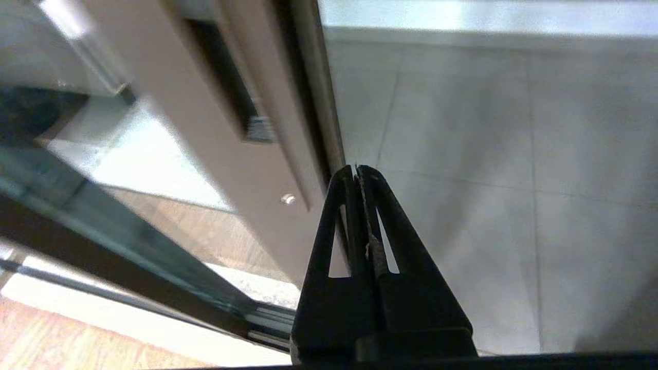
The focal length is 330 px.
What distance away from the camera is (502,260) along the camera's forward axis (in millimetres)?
1215

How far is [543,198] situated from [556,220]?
10.0 centimetres

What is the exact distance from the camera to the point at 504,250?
4.039 ft

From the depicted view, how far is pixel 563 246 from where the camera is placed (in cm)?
120.0

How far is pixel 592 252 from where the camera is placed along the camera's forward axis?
1.174 meters

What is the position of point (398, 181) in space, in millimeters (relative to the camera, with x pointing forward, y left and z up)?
(1447, -301, 23)

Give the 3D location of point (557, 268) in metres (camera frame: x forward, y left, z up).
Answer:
(1.170, -0.817, -0.293)

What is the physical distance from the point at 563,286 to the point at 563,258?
0.103 m

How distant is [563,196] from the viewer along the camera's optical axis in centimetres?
128.2

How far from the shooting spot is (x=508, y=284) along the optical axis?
1174mm

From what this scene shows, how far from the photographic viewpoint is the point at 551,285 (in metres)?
1.147

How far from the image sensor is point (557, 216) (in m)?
1.252

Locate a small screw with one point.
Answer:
(288, 199)
